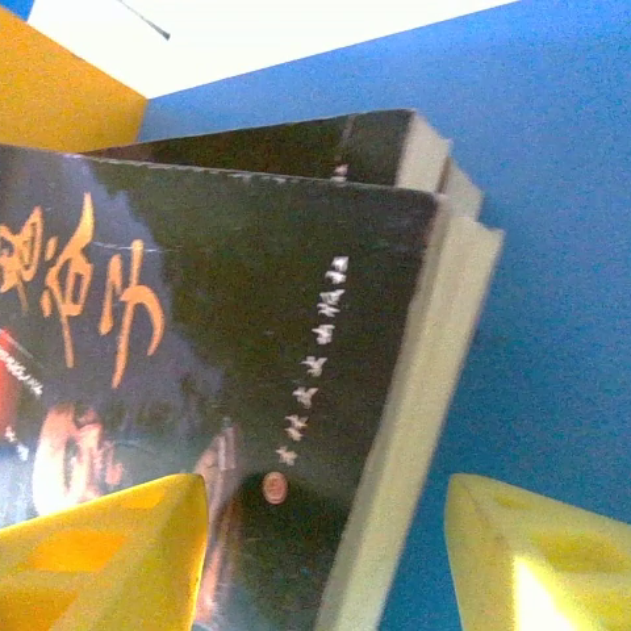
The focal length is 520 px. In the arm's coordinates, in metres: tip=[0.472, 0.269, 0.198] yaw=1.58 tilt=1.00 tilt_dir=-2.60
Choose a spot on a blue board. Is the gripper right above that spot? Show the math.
Blue board: at (592, 115)
Where the gripper would land: (326, 500)
Offset right in the picture ≈ 0.050 m
Offset up in the picture ≈ 0.083 m
Picture right, in the arm's axes = (cos(yaw), sin(yaw)) = (cos(1.58), sin(1.58)) = (-0.009, 1.000)
Picture up, in the arm's axes = (-sin(yaw), cos(yaw)) = (-1.000, -0.009)
Move = offset right × picture right + offset up × picture up = 0.050 × (-0.009, 1.000) + 0.083 × (-1.000, -0.009) = (-0.083, 0.049) m
New position = tip + move = (0.472, 0.269) + (-0.083, 0.049) = (0.389, 0.318) m
Distance to move = √((-0.083)² + 0.049²) = 0.096 m
Lined up (within 0.02 m)? 0.096 ≥ 0.02, so no
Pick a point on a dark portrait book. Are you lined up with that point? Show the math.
Dark portrait book: at (257, 331)
Where the gripper would land: (326, 500)
Offset right in the picture ≈ -0.008 m
Offset up in the picture ≈ 0.030 m
Picture right, in the arm's axes = (cos(yaw), sin(yaw)) = (cos(1.58), sin(1.58)) = (-0.009, 1.000)
Picture up, in the arm's axes = (-sin(yaw), cos(yaw)) = (-1.000, -0.009)
Move = offset right × picture right + offset up × picture up = -0.008 × (-0.009, 1.000) + 0.030 × (-1.000, -0.009) = (-0.030, -0.008) m
New position = tip + move = (0.472, 0.269) + (-0.030, -0.008) = (0.442, 0.261) m
Distance to move = √((-0.030)² + (-0.008)²) = 0.031 m
Lined up (within 0.02 m)? 0.031 ≥ 0.02, so no
